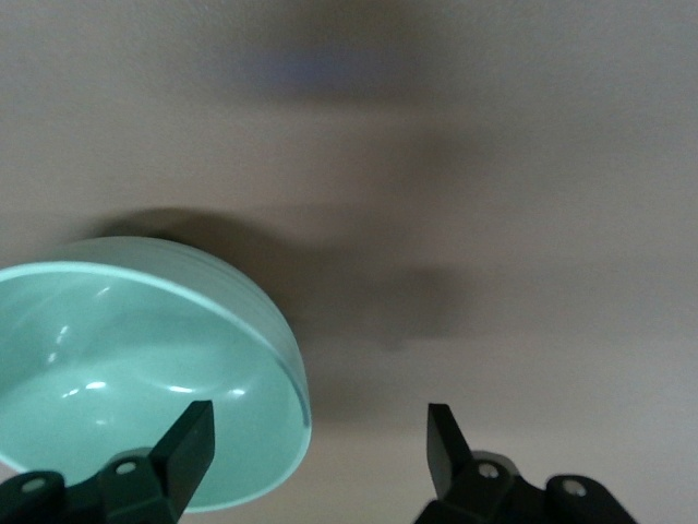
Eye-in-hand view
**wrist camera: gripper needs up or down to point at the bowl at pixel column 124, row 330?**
up

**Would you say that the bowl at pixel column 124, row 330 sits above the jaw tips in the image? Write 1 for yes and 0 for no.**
1

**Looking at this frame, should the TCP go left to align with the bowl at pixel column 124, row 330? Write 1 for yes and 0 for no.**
1

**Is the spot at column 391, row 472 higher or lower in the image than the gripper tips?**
lower

